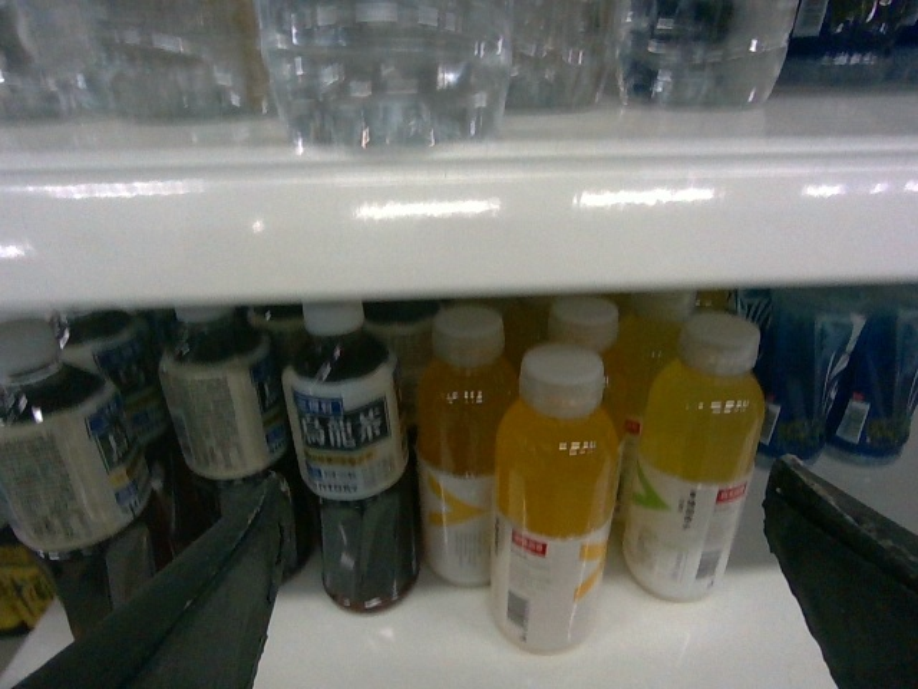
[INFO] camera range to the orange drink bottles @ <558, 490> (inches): 11
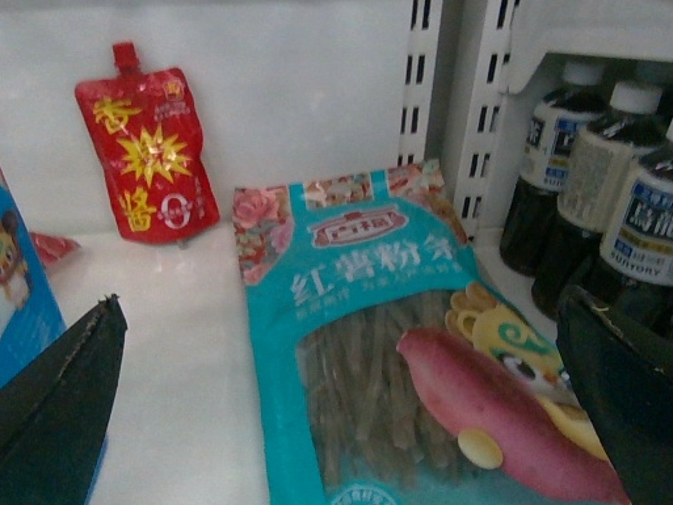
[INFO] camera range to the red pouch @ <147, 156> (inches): 18
